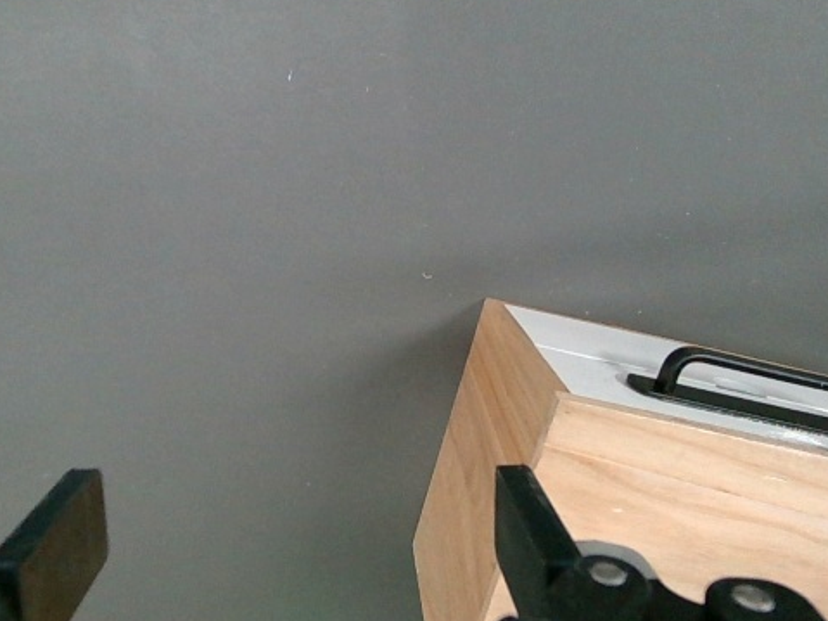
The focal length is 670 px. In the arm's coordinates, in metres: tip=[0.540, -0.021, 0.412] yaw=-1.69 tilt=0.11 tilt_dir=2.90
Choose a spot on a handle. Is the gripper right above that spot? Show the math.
Handle: pixel (771, 369)
Where the gripper would land: (338, 236)
Offset right in the image ≈ 0.285 m
Offset up in the image ≈ -0.067 m
Image right, in the arm's axes = (cos(yaw), sin(yaw)) = (cos(-1.69), sin(-1.69)) = (-0.119, -0.993)
Image up, in the arm's axes = (-sin(yaw), cos(yaw)) = (0.993, -0.119)
Move = offset right × image right + offset up × image up = 0.285 × (-0.119, -0.993) + (-0.067) × (0.993, -0.119) = (-0.100, -0.275) m
Target = tip + move = (0.540, -0.021) + (-0.100, -0.275) = (0.440, -0.296) m
Length of the move = √((-0.100)² + (-0.275)²) = 0.293 m
Lined up (within 0.02 m)? 0.293 ≥ 0.02, so no
